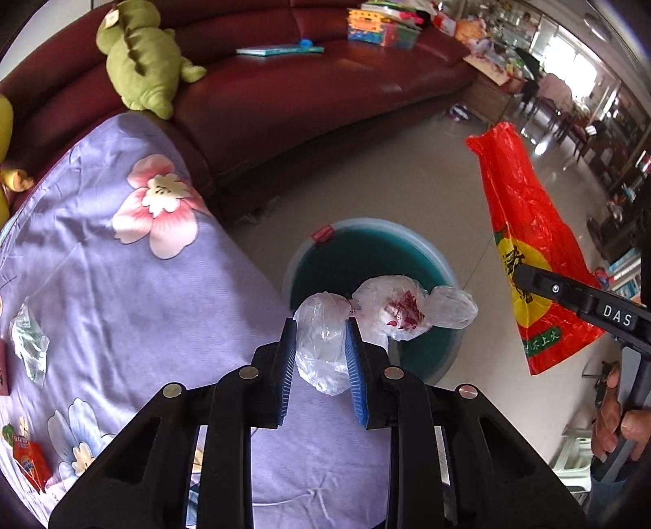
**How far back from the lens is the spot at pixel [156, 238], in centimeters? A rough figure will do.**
It's roughly 22 centimeters from the lens.

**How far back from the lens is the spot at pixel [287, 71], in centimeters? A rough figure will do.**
It's roughly 57 centimeters from the lens.

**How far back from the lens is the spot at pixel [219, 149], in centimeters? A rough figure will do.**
It's roughly 45 centimeters from the lens.

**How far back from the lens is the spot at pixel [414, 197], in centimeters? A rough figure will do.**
It's roughly 94 centimeters from the lens.

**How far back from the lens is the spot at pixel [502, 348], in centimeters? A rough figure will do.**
It's roughly 68 centimeters from the lens.

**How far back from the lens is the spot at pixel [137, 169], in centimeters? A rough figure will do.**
It's roughly 24 centimeters from the lens.

